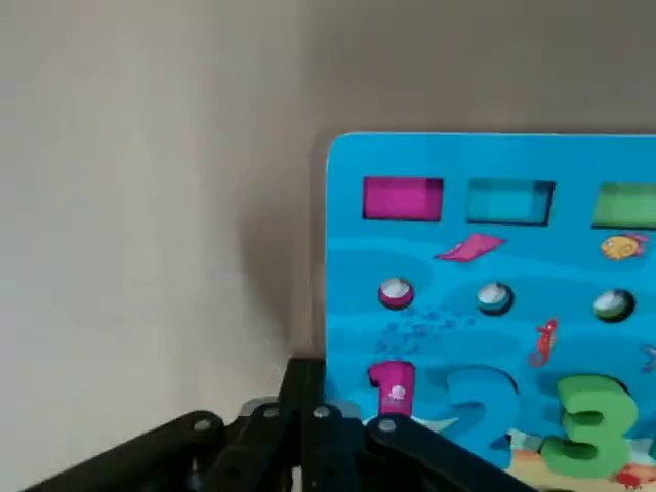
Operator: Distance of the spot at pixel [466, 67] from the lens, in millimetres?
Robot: Maybe 117 millimetres.
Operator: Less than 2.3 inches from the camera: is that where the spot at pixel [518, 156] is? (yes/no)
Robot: no
